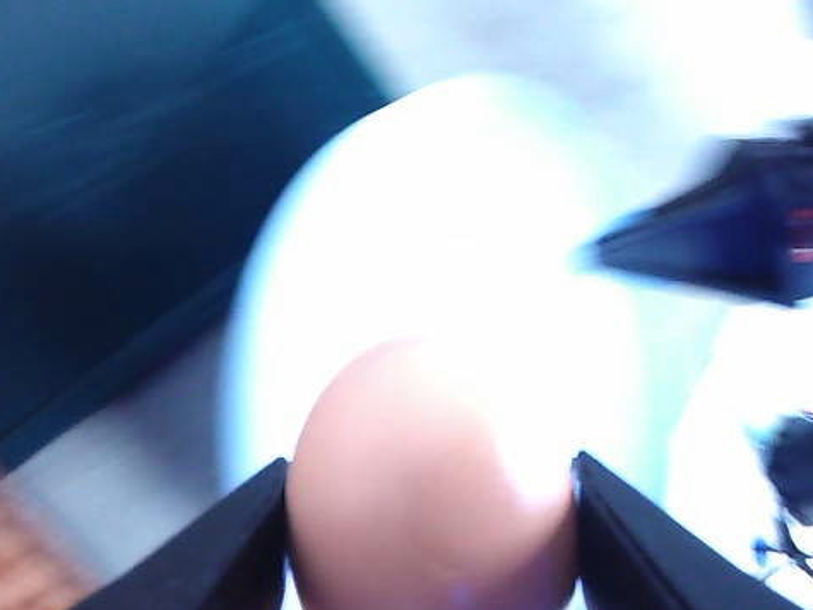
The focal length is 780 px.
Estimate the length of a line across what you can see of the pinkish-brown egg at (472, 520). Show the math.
Real size ≈ 3.8 cm
Opposite edges: (290, 520), (574, 520)
Size in the image = 574 - 290 = 284 px
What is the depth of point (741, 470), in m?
0.478
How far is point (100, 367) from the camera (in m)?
0.286
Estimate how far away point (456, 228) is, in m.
0.282
